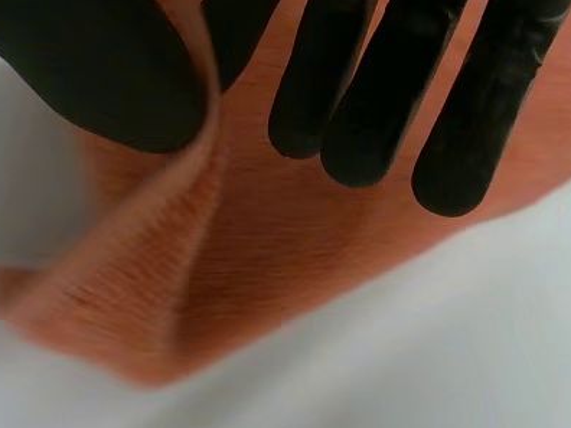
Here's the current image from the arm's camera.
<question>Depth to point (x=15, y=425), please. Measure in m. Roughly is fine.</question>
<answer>about 0.17 m</answer>
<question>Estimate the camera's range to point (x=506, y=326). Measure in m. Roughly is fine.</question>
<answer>about 0.26 m</answer>
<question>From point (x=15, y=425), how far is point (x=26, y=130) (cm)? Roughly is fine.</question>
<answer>about 9 cm</answer>
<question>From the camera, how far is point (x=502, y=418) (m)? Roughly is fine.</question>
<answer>about 0.26 m</answer>
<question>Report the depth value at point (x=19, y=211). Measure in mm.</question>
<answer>about 177 mm</answer>
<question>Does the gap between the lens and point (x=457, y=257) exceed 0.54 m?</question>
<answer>no</answer>
